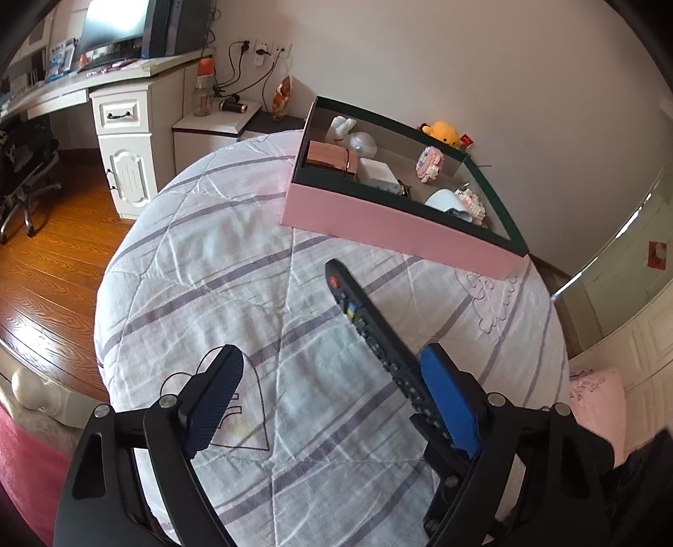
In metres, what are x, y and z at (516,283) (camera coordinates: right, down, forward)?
(0.259, 0.009, 0.294)

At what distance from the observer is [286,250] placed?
207 mm

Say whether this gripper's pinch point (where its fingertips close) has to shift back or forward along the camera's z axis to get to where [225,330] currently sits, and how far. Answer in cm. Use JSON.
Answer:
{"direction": "forward", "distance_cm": 2.2}

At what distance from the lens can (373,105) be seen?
108.4cm

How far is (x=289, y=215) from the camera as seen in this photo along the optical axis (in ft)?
0.711

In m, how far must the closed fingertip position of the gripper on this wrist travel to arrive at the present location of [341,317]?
0.056

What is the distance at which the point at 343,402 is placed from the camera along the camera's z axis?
5.89 inches

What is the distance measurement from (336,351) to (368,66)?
4.235ft

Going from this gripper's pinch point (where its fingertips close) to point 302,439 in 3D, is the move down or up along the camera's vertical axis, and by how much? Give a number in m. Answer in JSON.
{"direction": "down", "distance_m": 0.059}

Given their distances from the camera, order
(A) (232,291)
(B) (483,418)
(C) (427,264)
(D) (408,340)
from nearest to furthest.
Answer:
(B) (483,418) < (A) (232,291) < (D) (408,340) < (C) (427,264)

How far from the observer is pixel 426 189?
1.135ft

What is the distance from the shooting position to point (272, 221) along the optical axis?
0.221 metres

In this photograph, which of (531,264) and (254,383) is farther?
(531,264)

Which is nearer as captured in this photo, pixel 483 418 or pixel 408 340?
pixel 483 418

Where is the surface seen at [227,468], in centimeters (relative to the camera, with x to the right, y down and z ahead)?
(-5.7, 10.5, 10.6)

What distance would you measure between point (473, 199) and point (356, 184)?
184mm

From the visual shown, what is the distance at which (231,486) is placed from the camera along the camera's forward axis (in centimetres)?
10.0

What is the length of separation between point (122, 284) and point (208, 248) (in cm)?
7.4

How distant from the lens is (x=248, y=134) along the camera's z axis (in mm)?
903

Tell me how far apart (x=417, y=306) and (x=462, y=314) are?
55mm

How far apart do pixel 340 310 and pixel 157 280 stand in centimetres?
13.6

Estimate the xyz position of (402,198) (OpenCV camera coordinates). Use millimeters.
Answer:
(61, -66, 206)

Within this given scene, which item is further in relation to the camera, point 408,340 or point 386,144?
point 386,144

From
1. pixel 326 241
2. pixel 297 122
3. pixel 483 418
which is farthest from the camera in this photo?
pixel 297 122

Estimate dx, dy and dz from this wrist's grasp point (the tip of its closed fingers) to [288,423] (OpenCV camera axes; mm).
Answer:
(-24, 50, 2)

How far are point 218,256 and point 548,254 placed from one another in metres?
2.843

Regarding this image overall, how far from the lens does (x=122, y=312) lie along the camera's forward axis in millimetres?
133
